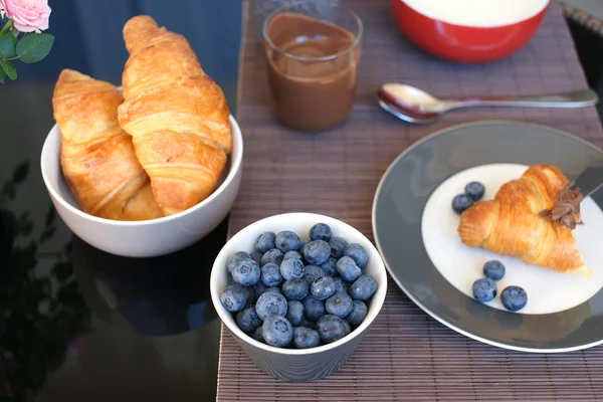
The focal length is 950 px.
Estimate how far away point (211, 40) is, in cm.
86.8
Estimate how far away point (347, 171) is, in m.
0.712
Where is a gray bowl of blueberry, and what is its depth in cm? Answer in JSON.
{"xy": [298, 293], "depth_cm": 55.5}
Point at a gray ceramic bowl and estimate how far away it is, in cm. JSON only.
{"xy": [296, 358], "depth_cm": 54.5}
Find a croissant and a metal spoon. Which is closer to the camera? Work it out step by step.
Croissant: at (173, 115), depth ≈ 62.0 cm
Metal spoon: at (435, 108), depth ≈ 74.9 cm
Comparison: 62.0 < 74.9
Closer to the camera: croissant
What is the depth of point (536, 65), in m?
0.798
